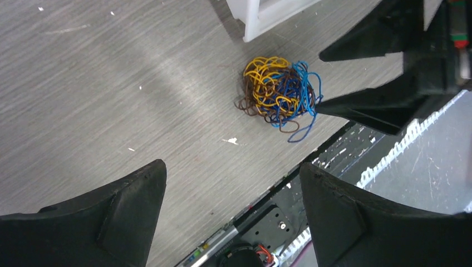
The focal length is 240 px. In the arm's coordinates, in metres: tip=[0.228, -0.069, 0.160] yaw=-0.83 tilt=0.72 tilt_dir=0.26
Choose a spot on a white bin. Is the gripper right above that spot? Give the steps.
White bin: at (261, 13)
Going straight down, the gripper lands at: (186, 121)
Error right in the image ≈ 0.070 m
Error up in the image ≈ 0.112 m
Image right, in the arm's axes = (cos(yaw), sin(yaw)) = (cos(-0.83), sin(-0.83)) = (0.675, -0.738)
Image up, in the arm's axes = (-sin(yaw), cos(yaw)) = (0.738, 0.675)
Move = error right * image right + error up * image up = 0.070 * (0.675, -0.738) + 0.112 * (0.738, 0.675) = (0.130, 0.024) m
Target = tip + move = (0.228, -0.069) + (0.130, 0.024) = (0.358, -0.045) m
Distance to move = sqrt(0.130^2 + 0.024^2) = 0.132 m
Lined up (within 0.02 m)? 0.132 >= 0.02, so no
